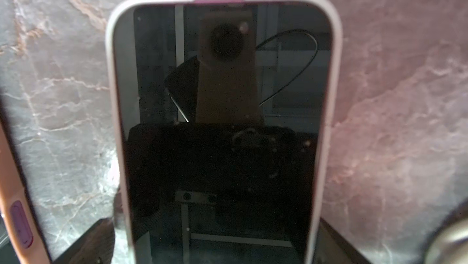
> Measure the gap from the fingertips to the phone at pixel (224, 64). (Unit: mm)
67 millimeters
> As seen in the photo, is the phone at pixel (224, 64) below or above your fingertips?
above
